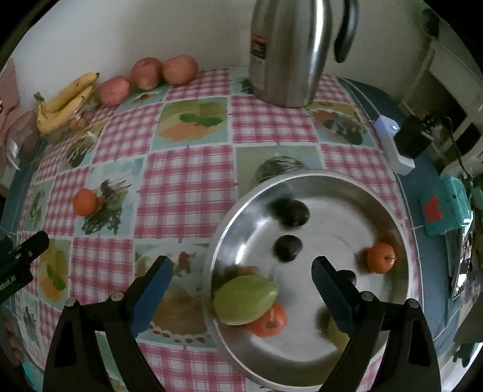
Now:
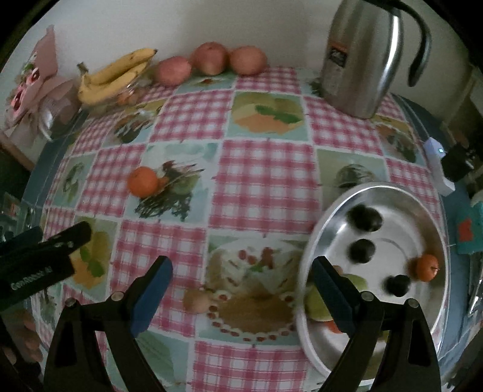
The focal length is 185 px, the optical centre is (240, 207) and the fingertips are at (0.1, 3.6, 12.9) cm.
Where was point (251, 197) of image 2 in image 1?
[169, 205]
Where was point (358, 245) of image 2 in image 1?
[281, 242]
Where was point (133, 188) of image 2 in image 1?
[75, 209]
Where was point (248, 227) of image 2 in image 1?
[166, 234]
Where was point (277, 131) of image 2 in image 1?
[197, 136]
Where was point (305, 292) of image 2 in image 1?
[211, 296]
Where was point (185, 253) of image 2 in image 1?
[118, 262]
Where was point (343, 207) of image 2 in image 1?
[255, 203]
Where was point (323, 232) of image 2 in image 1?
[228, 233]
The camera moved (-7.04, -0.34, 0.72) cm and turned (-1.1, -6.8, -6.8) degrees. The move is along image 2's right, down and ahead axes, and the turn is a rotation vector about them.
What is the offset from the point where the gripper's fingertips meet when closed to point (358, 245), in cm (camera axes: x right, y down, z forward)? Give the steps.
Same point in image 1: (281, 242)
Lens distortion: too large to triangulate
Depth by eye ≈ 16.6 cm
Right of the camera ≈ 12.5 cm
Down from the camera ≈ 4.1 cm
From the fingertips = (right, down, depth) - fingertips = (12.5, 4.1, 16.6) - (0.1, 3.6, 12.9) = (12.4, 0.5, 3.7) cm
Between the fingers? no
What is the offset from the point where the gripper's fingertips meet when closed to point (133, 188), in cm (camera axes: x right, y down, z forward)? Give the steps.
Same point in image 1: (75, 209)
Lens distortion: too large to triangulate
Depth by eye ≈ 19.6 cm
Right of the camera ≈ -12.9 cm
Down from the camera ≈ -2.3 cm
From the fingertips = (right, down, depth) - fingertips = (-12.9, -2.3, 19.6) - (0.1, 3.6, 12.9) = (-13.0, -5.9, 6.7) cm
Between the fingers? no
